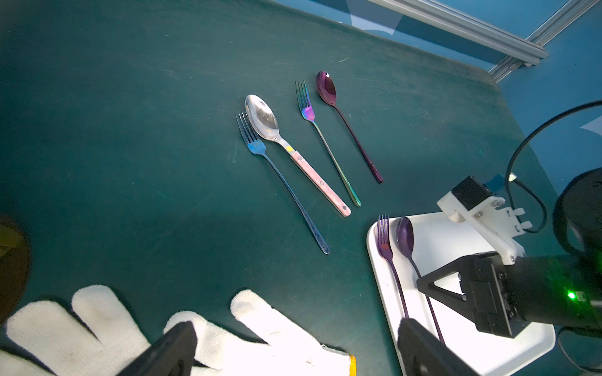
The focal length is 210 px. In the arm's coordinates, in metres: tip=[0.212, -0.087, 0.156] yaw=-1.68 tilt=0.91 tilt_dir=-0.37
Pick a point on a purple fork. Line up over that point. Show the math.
Purple fork: at (383, 246)
Going straight down, the gripper lands at: (253, 306)
Offset right in the image ≈ 0.173 m
Offset up in the image ≈ 0.067 m
Image right, in the arm's axes = (cos(yaw), sin(yaw)) = (cos(-1.68), sin(-1.68)) = (-0.109, -0.994)
Image up, in the arm's axes = (-sin(yaw), cos(yaw)) = (0.994, -0.109)
Move = offset right × image right + offset up × image up = 0.173 × (-0.109, -0.994) + 0.067 × (0.994, -0.109) = (0.048, -0.179) m
Target = tip + move = (0.212, -0.087) + (0.048, -0.179) = (0.260, -0.266) m
Length of the move = √(0.048² + (-0.179)²) = 0.185 m
Lined up to begin with (within 0.02 m)? 0.185 ≥ 0.02, so no
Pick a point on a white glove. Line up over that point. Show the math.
White glove: at (293, 355)
Going straight down, the gripper lands at: (253, 306)
Offset right in the image ≈ 0.043 m
Offset up in the image ≈ -0.044 m
Image right, in the arm's axes = (cos(yaw), sin(yaw)) = (cos(-1.68), sin(-1.68)) = (-0.109, -0.994)
Image up, in the arm's axes = (-sin(yaw), cos(yaw)) = (0.994, -0.109)
Move = offset right × image right + offset up × image up = 0.043 × (-0.109, -0.994) + (-0.044) × (0.994, -0.109) = (-0.048, -0.038) m
Target = tip + move = (0.212, -0.087) + (-0.048, -0.038) = (0.164, -0.125) m
Length of the move = √((-0.048)² + (-0.038)²) = 0.061 m
Lined up to begin with (within 0.02 m)? 0.061 ≥ 0.02, so no
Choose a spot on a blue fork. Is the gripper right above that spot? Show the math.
Blue fork: at (256, 145)
Going straight down, the gripper lands at: (253, 306)
Offset right in the image ≈ -0.011 m
Offset up in the image ≈ 0.187 m
Image right, in the arm's axes = (cos(yaw), sin(yaw)) = (cos(-1.68), sin(-1.68)) = (-0.109, -0.994)
Image up, in the arm's axes = (-sin(yaw), cos(yaw)) = (0.994, -0.109)
Move = offset right × image right + offset up × image up = -0.011 × (-0.109, -0.994) + 0.187 × (0.994, -0.109) = (0.187, -0.009) m
Target = tip + move = (0.212, -0.087) + (0.187, -0.009) = (0.399, -0.096) m
Length of the move = √(0.187² + (-0.009)²) = 0.187 m
Lined up (within 0.02 m)? 0.187 ≥ 0.02, so no
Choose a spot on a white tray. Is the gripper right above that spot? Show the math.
White tray: at (496, 355)
Going straight down, the gripper lands at: (253, 306)
Offset right in the image ≈ 0.346 m
Offset up in the image ≈ -0.067 m
Image right, in the arm's axes = (cos(yaw), sin(yaw)) = (cos(-1.68), sin(-1.68)) = (-0.109, -0.994)
Image up, in the arm's axes = (-sin(yaw), cos(yaw)) = (0.994, -0.109)
Move = offset right × image right + offset up × image up = 0.346 × (-0.109, -0.994) + (-0.067) × (0.994, -0.109) = (-0.104, -0.337) m
Target = tip + move = (0.212, -0.087) + (-0.104, -0.337) = (0.108, -0.424) m
Length of the move = √((-0.104)² + (-0.337)²) = 0.353 m
Lined up (within 0.02 m)? 0.353 ≥ 0.02, so no
